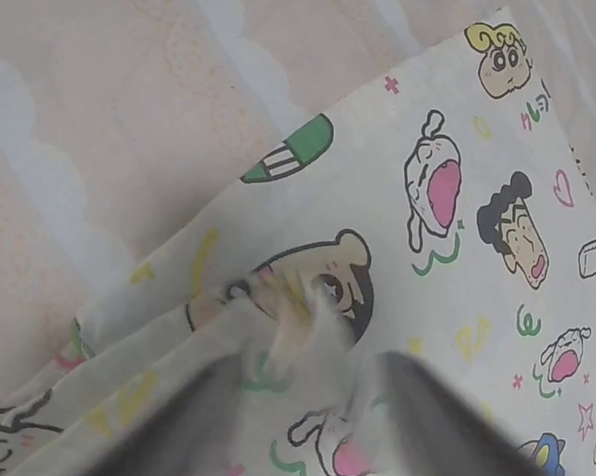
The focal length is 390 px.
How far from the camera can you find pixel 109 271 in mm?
106

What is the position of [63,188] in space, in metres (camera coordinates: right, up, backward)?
(-0.066, 0.012, -0.101)

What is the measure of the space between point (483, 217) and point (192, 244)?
0.125 meters

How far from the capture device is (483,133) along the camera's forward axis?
0.167 m

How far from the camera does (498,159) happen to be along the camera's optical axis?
0.563 ft

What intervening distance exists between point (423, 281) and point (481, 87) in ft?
0.326

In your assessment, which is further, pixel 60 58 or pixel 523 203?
pixel 523 203

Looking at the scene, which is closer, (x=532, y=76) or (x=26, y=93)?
(x=26, y=93)

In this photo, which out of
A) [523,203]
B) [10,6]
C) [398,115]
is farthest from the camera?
[523,203]

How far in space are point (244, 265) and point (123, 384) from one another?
0.049 meters

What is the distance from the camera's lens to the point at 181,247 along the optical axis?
0.114m

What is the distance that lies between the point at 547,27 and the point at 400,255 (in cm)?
22.2

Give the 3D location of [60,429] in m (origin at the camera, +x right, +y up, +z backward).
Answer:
(-0.054, -0.046, -0.080)

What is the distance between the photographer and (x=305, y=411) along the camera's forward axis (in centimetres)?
12.1

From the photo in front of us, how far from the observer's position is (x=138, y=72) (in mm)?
111

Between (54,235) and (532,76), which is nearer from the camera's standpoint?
(54,235)

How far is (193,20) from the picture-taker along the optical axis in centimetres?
11.8

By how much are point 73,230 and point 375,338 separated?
10.1 cm

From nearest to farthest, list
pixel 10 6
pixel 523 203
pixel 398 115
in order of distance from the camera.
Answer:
pixel 10 6, pixel 398 115, pixel 523 203

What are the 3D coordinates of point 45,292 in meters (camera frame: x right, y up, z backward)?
(-0.069, -0.017, -0.098)

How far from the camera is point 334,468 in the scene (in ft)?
0.405

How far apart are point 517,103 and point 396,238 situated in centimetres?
11.2

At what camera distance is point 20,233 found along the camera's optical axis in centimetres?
9.6
